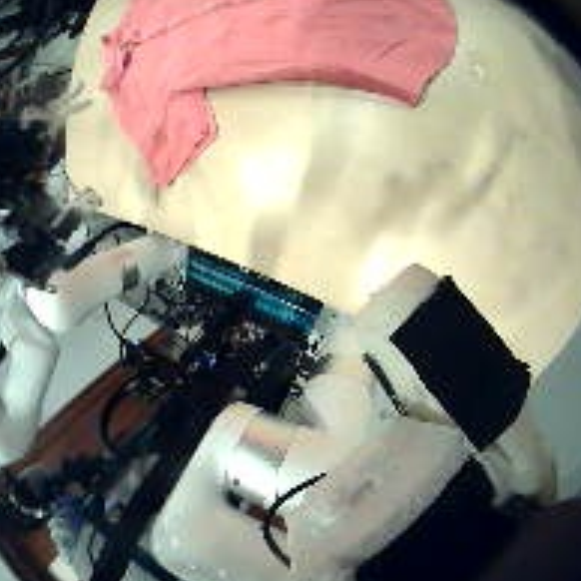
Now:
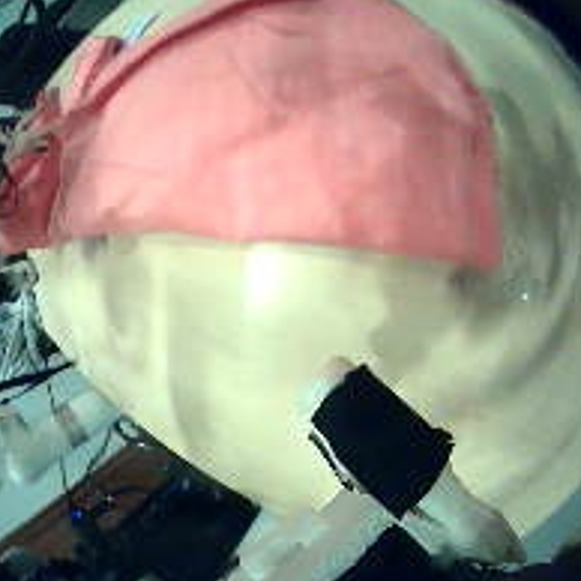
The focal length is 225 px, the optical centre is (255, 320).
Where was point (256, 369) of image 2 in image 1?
[382, 146]
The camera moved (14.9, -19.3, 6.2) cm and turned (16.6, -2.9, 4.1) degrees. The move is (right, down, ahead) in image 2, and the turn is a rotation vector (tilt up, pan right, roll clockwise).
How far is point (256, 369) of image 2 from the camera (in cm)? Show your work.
Match in image 1: (382, 146)
Lens distortion: too large to triangulate
Depth by eye ≈ 18.4 cm
